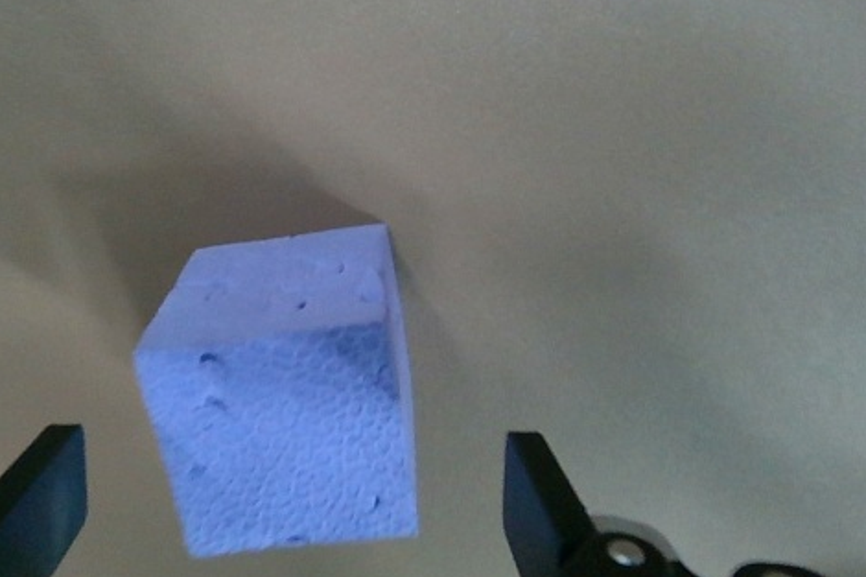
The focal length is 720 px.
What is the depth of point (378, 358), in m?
0.155
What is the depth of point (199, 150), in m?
0.206
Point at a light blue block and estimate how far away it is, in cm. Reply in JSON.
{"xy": [271, 364], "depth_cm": 15.6}
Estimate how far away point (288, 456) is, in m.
0.164
